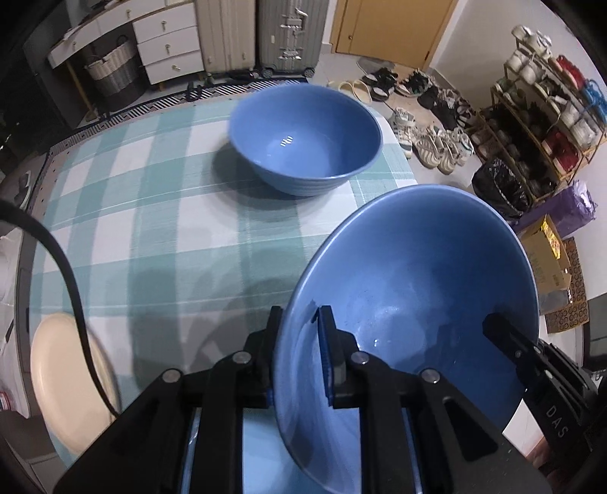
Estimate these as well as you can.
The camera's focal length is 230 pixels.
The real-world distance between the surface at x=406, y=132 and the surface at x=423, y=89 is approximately 69 centimetres.
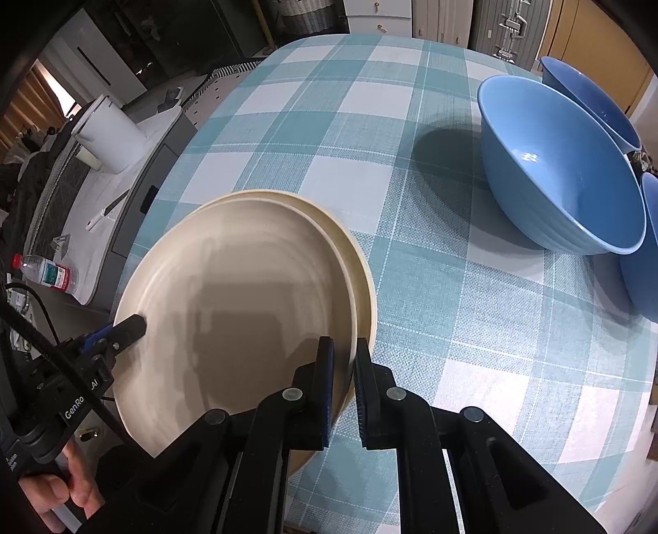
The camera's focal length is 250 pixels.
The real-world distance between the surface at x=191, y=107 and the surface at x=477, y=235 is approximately 169 centimetres.
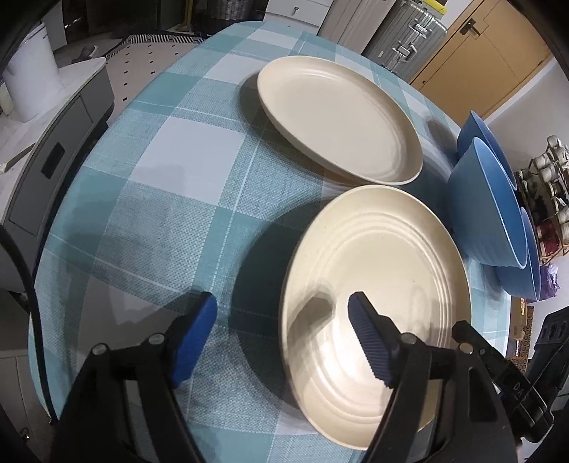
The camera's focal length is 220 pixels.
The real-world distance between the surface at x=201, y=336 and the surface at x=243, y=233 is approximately 8 centimetres.
